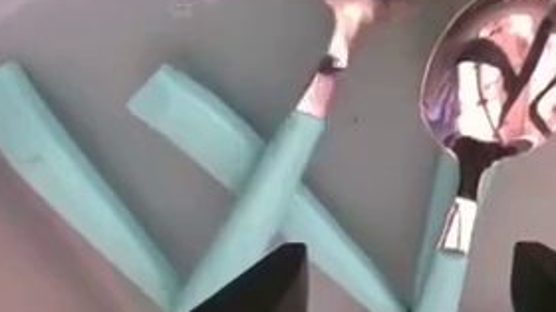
Query: Estimate how far from the lens the spot at pixel (118, 203) is. Reply in plain English.
Result: From the viewpoint of this photo, the spot at pixel (118, 203) is 21.9 centimetres away.
Query: i need the depth for the spot at pixel (134, 179)
Reply in plain English.
Result: The spot at pixel (134, 179) lies at roughly 22.2 centimetres from the camera.
Query: Find the depth of the spot at pixel (467, 106). Reply in plain English.
Result: The depth of the spot at pixel (467, 106) is 16.0 centimetres.
Query: Who's farther from the camera here, the spot at pixel (503, 215) or the spot at pixel (485, 128)? Reply in plain English.
Result: Between the spot at pixel (503, 215) and the spot at pixel (485, 128), the more distant from the lens is the spot at pixel (503, 215).
Query: Length of the straight line joining the spot at pixel (467, 106) and the spot at pixel (120, 299)? Reply in plain English.
Result: Measured point to point, the spot at pixel (467, 106) and the spot at pixel (120, 299) are 15.2 centimetres apart.
